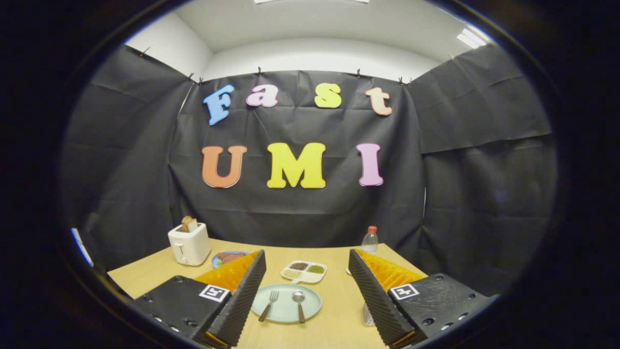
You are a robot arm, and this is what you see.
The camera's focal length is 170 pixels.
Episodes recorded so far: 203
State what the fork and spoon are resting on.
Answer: The fork and spoon are on the pale plate.
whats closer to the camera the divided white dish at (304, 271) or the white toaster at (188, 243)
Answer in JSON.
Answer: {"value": "white toaster"}
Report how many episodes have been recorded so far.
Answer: 203 episodes
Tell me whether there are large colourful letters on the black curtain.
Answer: Yes, there are.
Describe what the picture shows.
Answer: A fisheye view past two black gripper fingers shows a wooden table with a toaster, a plate with a fork and spoon, a divided dish and a bottle, in front of a black curtain with colourful letters spelling "Fast UMI".
